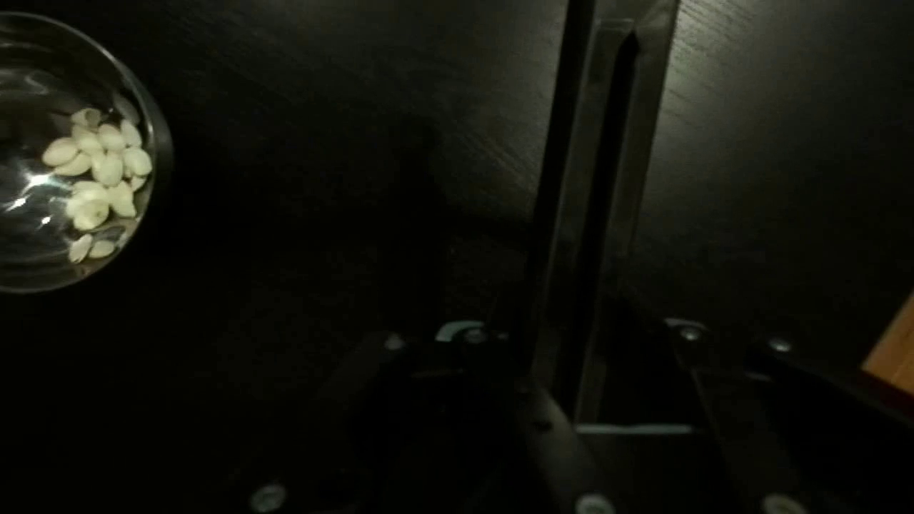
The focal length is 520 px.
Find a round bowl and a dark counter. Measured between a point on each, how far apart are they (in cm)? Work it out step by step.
Round bowl: at (29, 236), depth ≈ 27.2 cm
Dark counter: at (321, 108), depth ≈ 29.1 cm
Gap across the image ≈ 16.3 cm
Depth gap = 29.1 - 27.2 = 1.9 cm
Total distance = √(gap across the image² + depth gap²) = √(16.3² + 1.9²) = 16.4 cm
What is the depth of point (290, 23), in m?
0.286
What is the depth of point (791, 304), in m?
0.302
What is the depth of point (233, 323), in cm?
30.5
